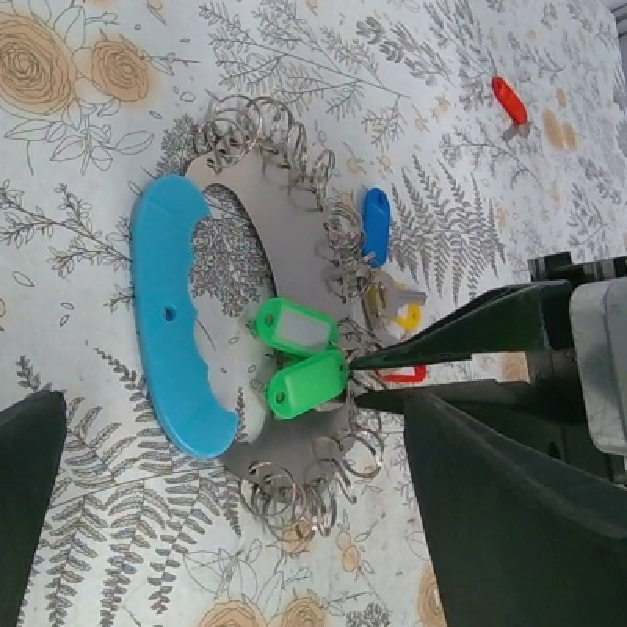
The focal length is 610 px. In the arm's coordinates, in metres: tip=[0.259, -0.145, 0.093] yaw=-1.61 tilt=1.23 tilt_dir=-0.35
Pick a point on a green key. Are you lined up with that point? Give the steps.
Green key: pixel (311, 383)
Spot straight below the gripper: (75, 426)
Gap right in the picture ≈ 0.107 m
Gap up in the picture ≈ 0.024 m
Picture right, in the arm's axes = (cos(yaw), sin(yaw)) = (cos(-1.61), sin(-1.61)) = (-0.039, -0.999)
Picture up, in the arm's axes = (-sin(yaw), cos(yaw)) = (0.999, -0.039)
Move = gap right · picture right + gap up · picture up = 0.107 · (-0.039, -0.999) + 0.024 · (0.999, -0.039) = (0.020, -0.108) m
Goal = tip + move = (0.259, -0.145) + (0.020, -0.108) = (0.279, -0.253) m
Distance to move = √(0.020² + (-0.108)²) = 0.110 m
Lined up (within 0.02 m)? 0.110 ≥ 0.02, so no
